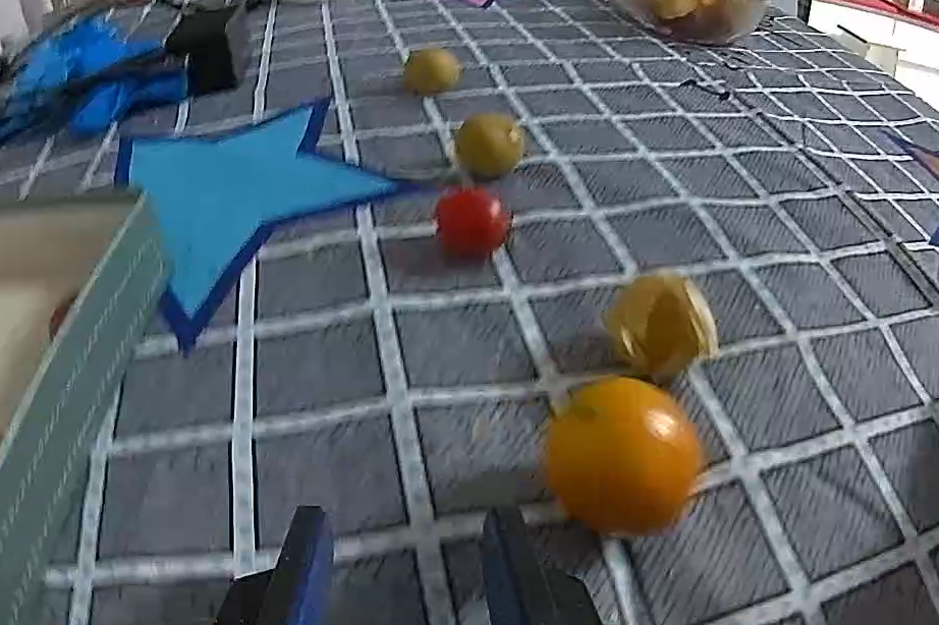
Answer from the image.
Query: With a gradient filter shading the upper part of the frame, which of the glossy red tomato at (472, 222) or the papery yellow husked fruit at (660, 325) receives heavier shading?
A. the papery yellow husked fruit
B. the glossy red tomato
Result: B
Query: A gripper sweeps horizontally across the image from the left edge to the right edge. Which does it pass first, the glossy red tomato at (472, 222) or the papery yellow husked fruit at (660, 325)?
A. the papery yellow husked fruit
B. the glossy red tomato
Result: B
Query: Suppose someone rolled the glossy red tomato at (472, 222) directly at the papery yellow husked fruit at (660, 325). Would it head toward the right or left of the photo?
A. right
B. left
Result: A
